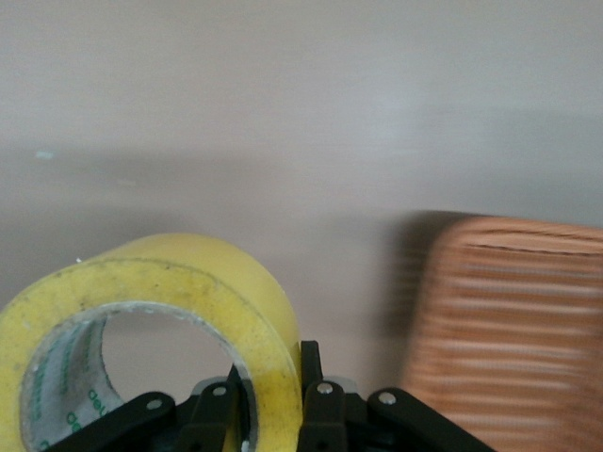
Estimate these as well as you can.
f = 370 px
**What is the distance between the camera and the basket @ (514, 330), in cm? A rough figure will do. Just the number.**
34

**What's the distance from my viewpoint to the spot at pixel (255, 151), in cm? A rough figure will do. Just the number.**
28

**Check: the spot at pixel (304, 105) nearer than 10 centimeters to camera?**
No

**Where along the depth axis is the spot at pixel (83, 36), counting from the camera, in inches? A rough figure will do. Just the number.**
10

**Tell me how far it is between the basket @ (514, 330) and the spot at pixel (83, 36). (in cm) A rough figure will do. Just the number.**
43

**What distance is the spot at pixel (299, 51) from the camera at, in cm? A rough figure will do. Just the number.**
26

